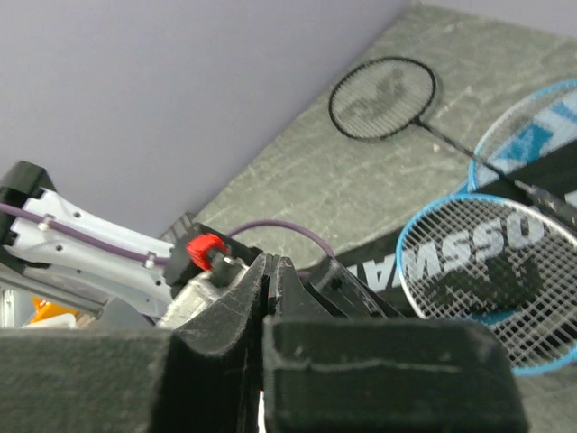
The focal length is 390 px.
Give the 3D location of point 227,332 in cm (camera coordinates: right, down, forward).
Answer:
(-1.2, 2.3, 7.7)

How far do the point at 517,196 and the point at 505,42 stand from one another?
334mm

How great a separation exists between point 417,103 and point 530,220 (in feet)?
1.040

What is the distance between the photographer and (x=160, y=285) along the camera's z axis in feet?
1.229

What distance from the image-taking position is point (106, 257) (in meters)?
0.372

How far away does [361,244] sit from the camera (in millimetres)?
633

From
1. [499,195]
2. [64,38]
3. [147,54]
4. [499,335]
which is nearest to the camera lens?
[499,335]

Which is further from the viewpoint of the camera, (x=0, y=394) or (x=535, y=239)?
(x=535, y=239)

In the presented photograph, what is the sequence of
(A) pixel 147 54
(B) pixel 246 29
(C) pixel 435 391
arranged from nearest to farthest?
(C) pixel 435 391
(A) pixel 147 54
(B) pixel 246 29

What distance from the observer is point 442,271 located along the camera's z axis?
518 mm

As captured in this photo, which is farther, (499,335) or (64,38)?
(64,38)

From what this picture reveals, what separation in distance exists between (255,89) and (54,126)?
14.93 inches

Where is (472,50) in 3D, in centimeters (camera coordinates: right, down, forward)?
(33.8, -30.3, 70.8)

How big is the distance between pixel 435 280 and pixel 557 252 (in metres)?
0.143

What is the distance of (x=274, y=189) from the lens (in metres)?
0.799

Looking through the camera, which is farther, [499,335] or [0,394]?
[499,335]

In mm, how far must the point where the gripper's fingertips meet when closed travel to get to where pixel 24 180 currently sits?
325

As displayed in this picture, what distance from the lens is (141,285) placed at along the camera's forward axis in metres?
0.379

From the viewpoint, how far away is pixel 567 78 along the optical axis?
0.585m

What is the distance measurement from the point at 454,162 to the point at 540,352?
0.303 metres

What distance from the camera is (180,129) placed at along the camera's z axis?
78.3cm

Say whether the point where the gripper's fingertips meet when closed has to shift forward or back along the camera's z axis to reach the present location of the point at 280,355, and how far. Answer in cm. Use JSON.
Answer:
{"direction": "back", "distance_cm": 11.6}

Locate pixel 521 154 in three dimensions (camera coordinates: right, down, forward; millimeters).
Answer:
(329, -87, 547)

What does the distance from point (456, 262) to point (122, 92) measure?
616 millimetres

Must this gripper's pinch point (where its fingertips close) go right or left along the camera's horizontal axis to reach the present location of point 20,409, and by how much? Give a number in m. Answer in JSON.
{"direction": "left", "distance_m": 0.016}

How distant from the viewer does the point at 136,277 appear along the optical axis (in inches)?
14.81

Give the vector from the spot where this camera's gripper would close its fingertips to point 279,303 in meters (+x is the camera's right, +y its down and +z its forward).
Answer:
(0.003, 0.003, -0.055)
